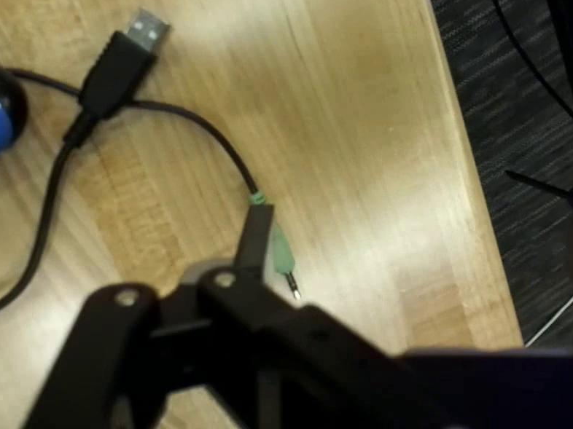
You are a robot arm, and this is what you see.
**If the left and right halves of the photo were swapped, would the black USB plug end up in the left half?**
no

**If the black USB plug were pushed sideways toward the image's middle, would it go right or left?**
right

